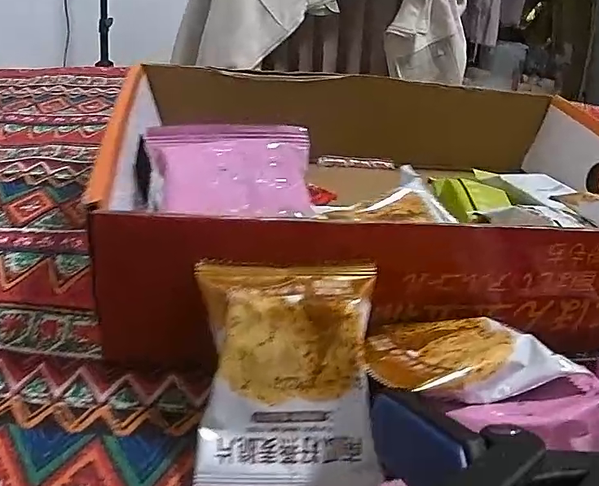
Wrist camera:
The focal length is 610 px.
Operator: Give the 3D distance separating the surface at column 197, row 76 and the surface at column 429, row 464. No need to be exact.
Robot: Approx. 34 cm
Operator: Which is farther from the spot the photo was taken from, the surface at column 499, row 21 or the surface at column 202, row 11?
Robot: The surface at column 499, row 21
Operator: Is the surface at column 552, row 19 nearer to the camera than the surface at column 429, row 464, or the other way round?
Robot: The surface at column 429, row 464
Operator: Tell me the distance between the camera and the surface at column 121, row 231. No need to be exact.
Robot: Approx. 20 cm
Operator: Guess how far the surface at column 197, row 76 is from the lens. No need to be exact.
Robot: Approx. 40 cm
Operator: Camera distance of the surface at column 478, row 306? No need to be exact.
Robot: Approx. 25 cm
